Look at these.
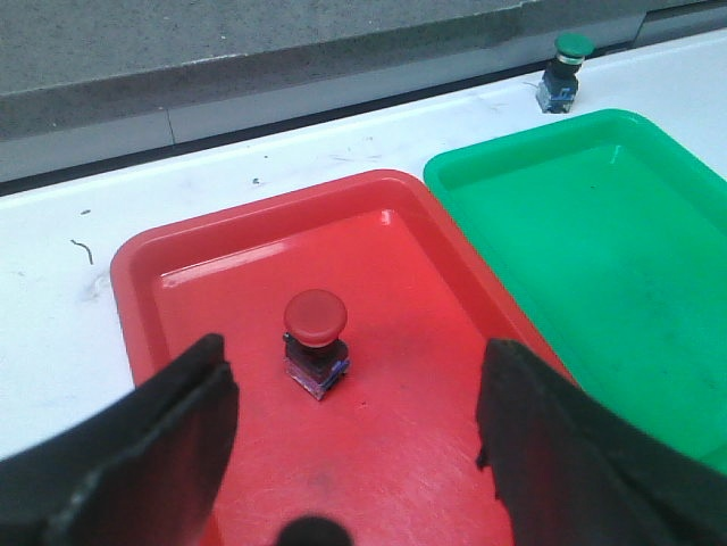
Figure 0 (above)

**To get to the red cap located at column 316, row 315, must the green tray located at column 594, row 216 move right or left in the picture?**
left

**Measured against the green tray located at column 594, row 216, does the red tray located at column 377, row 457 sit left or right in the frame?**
left

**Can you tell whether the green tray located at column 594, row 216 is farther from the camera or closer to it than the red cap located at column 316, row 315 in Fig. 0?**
farther

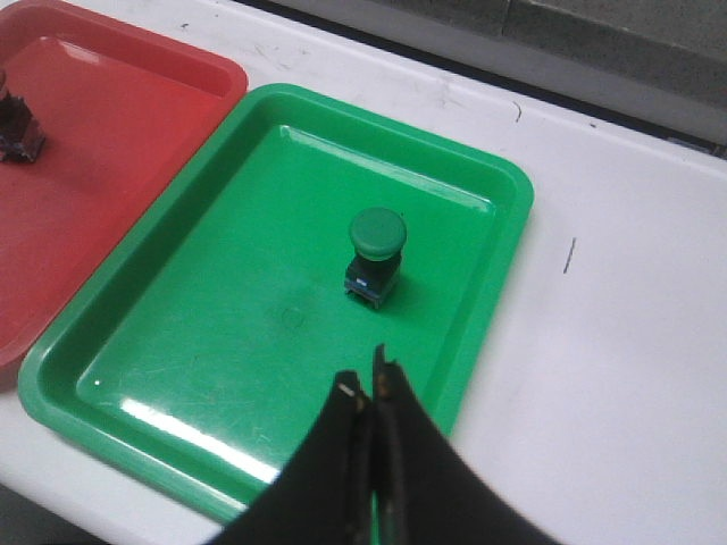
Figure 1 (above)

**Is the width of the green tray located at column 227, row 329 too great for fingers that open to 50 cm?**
Nope.

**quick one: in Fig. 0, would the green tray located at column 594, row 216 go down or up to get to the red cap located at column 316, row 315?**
down

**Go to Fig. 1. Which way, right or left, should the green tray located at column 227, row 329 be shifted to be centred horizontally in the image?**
right

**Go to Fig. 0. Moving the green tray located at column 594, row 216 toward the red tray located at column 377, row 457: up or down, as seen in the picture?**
down

